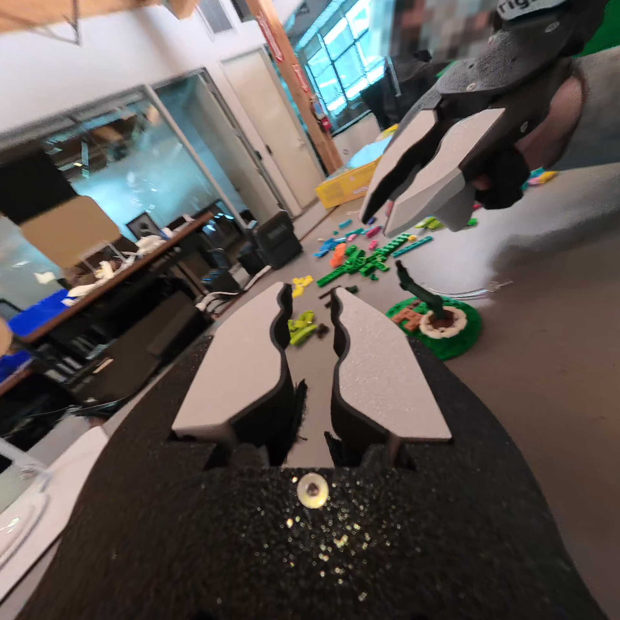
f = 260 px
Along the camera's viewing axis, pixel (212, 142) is 447.2 centimeters out.
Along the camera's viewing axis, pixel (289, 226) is 48.4 centimeters out.
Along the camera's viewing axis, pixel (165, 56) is 335.8 centimeters out.
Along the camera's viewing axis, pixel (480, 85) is 16.5 centimeters out.
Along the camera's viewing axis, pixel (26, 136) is 271.6 centimeters out.
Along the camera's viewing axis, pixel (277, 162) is 455.4 centimeters out.
